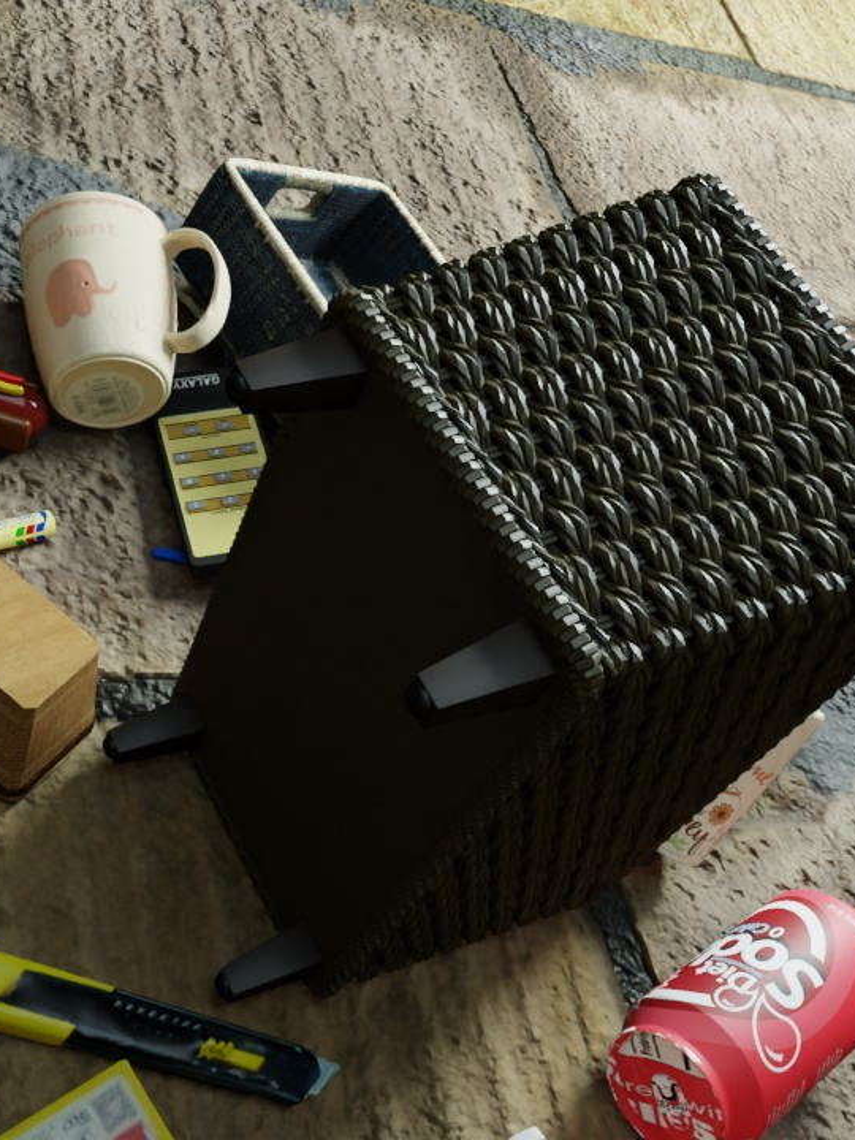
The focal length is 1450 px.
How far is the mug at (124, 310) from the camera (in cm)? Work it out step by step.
Edges: (109, 192), (109, 430)
Actual size parallel to the image plane ≈ 12.5 cm
Size in the image = 430 − 192 = 238 px
Depth = focal length × actual size / size in the image = 1450 × 12.5 / 238 = 76.2 cm
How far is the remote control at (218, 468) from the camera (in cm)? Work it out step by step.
Edges: (210, 370), (210, 567)
Actual size parallel to the image plane ≈ 10.4 cm
Size in the image = 567 − 370 = 197 px
Depth = focal length × actual size / size in the image = 1450 × 10.4 / 197 = 76.5 cm
